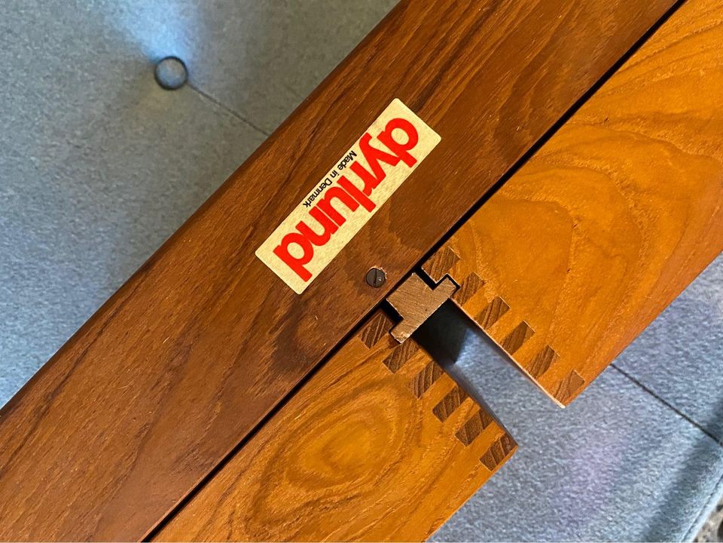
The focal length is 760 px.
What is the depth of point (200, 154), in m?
0.31
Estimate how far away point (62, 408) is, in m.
0.22
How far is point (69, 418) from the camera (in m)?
0.22
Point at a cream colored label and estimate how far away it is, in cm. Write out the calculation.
Location: (348, 197)
Opposite edges: (277, 274), (419, 118)
Apparent size = sqrt((419 - 277)**2 + (274 - 118)**2) = 211 px
Real size ~ 6.0 cm
Depth = focal length * real size / apparent size = 760 * 6.0 / 211 = 21.6 cm
